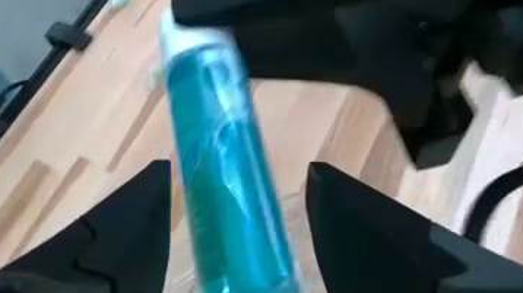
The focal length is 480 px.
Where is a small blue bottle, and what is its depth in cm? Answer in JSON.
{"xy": [247, 270], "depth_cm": 9.6}
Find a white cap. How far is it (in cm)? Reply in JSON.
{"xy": [180, 38], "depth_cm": 13.5}
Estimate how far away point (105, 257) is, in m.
0.064
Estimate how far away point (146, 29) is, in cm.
57.6
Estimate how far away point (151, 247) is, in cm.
8.2
